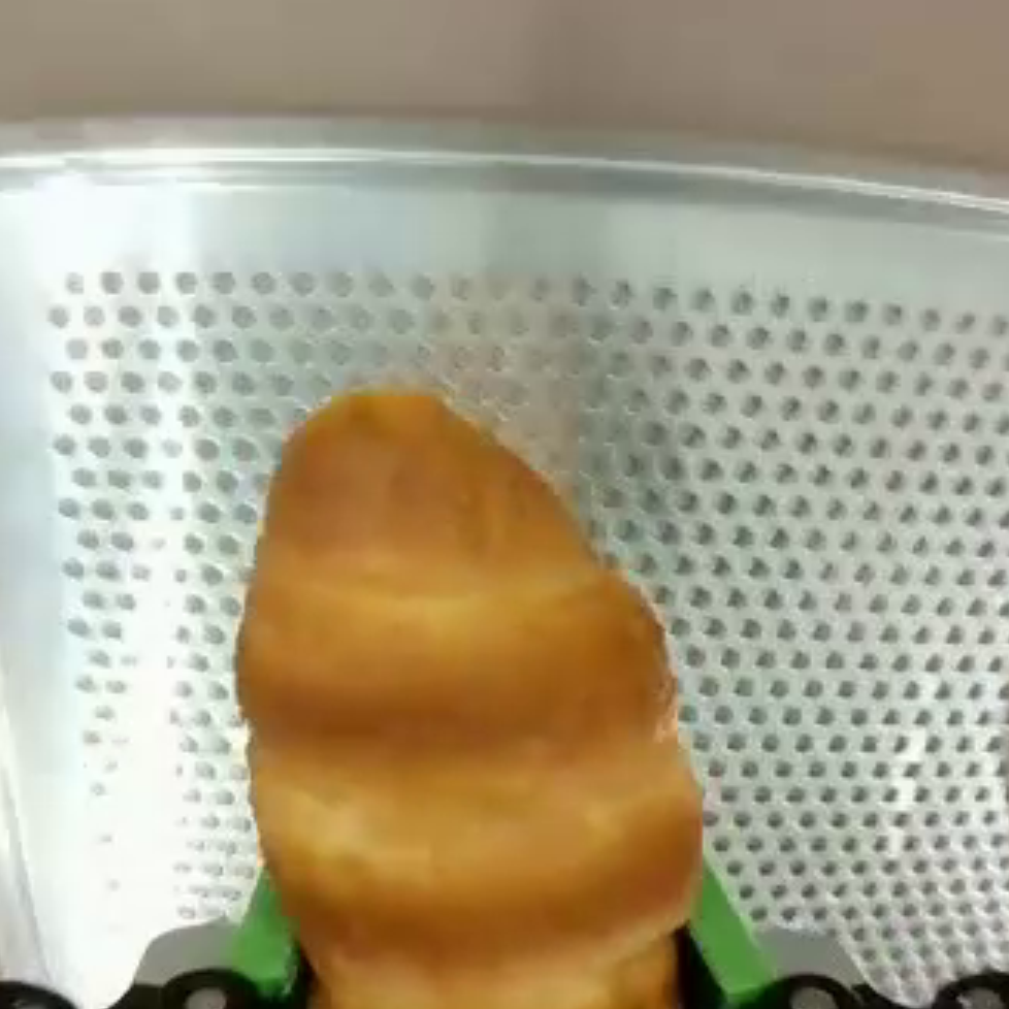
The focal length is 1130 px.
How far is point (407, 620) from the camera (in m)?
0.103
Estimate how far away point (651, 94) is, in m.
0.207
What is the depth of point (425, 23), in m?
0.203
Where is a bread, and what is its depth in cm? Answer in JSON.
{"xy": [475, 796], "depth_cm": 10.2}
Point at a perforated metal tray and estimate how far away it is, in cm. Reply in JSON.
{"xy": [896, 428], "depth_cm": 22.6}
